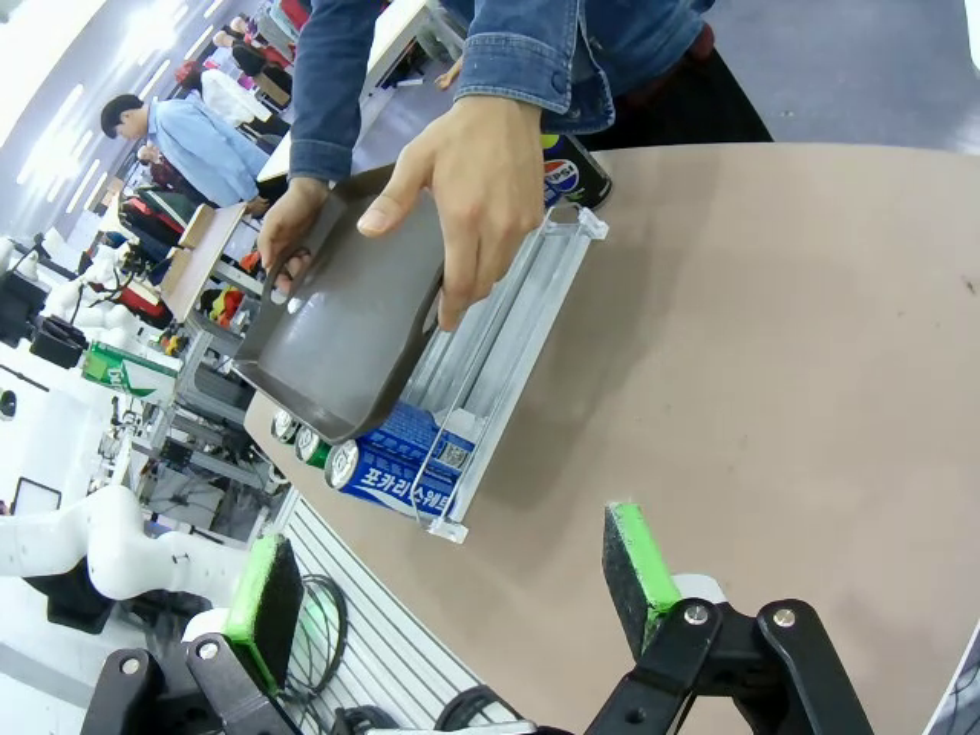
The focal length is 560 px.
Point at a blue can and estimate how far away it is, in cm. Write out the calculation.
Location: (409, 432)
Edge pixels: (410, 460), (431, 414)
Apparent span = sqrt((431 - 410)^2 + (460 - 414)^2) = 51 px
Real span ≈ 4.9 cm
Distance from the camera = focal length * real span / apparent span = 560 * 4.9 / 51 = 53.8 cm
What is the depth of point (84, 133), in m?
3.55
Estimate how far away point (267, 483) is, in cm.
268.1
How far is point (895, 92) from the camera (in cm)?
125.9
